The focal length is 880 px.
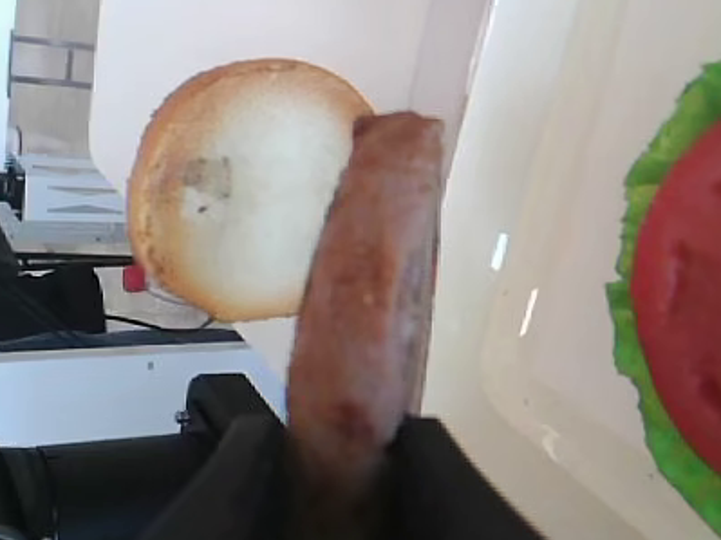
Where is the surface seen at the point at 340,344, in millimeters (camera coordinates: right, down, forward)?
(-2, 9, 110)

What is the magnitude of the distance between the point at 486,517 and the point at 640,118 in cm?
17.3

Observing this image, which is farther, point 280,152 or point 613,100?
point 280,152

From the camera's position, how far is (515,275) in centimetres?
28.0

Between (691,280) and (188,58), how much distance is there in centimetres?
39.9

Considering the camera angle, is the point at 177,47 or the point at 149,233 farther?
the point at 177,47

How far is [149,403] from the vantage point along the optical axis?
1063 mm

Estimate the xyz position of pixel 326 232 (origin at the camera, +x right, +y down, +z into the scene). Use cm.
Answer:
(-0.5, -0.5, 11.8)

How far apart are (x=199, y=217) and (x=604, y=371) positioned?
0.139 m

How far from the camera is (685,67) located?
0.226 meters

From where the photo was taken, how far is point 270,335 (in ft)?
1.434

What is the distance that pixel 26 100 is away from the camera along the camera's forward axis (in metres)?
3.260

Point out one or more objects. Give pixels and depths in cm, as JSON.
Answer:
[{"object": "patty", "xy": [362, 325], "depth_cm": 11.0}]

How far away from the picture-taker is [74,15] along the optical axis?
129.84 inches

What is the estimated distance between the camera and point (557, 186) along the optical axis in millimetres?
265

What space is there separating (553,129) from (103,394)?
87.4 cm

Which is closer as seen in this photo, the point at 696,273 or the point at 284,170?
the point at 696,273

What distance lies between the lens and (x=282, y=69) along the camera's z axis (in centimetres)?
29.6
